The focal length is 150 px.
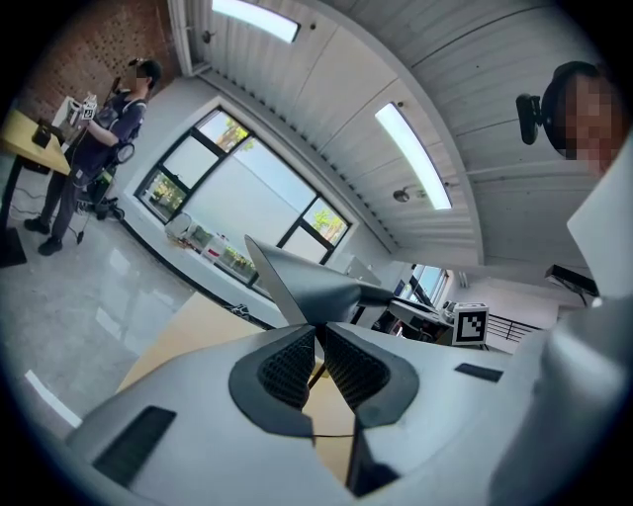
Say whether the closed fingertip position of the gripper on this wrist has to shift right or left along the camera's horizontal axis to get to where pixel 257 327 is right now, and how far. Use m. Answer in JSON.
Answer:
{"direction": "left", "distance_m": 0.344}

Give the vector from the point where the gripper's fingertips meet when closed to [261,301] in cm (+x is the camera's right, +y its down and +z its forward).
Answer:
(-92.8, 77.4, 217.5)

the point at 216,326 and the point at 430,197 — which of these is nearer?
the point at 216,326

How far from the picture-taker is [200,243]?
2041mm

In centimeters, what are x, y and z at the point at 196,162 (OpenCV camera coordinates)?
(-200.6, -147.1, 183.9)

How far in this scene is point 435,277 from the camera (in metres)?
5.091

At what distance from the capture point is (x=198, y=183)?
1.894 m

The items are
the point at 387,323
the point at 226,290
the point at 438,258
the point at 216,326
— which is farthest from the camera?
the point at 387,323

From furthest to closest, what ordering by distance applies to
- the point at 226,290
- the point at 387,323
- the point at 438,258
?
the point at 387,323 → the point at 438,258 → the point at 226,290

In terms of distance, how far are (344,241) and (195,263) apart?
256.4cm

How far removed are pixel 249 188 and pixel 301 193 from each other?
3.027 feet

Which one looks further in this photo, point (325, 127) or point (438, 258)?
point (438, 258)

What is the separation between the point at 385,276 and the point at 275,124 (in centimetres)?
379.1

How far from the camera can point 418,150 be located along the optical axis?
994 millimetres

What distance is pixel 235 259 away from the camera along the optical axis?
2.301 m

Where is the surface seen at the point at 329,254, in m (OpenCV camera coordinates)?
(0.239, 0.061, 2.982)

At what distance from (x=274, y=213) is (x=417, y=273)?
4739 millimetres

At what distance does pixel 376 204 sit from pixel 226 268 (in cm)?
284.5

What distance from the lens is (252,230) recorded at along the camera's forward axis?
2.375 metres

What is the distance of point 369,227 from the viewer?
298.5 cm

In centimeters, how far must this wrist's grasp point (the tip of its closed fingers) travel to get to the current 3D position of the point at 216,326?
63.9

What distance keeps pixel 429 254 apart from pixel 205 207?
4.090 metres

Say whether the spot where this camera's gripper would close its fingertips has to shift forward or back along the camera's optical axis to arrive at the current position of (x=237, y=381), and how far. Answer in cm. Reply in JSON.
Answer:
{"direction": "back", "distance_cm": 5.1}

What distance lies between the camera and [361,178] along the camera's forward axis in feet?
7.333

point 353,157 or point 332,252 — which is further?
point 332,252

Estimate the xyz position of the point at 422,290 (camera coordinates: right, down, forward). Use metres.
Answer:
(3.817, 1.412, 4.703)

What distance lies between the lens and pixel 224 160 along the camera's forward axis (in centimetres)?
201.8
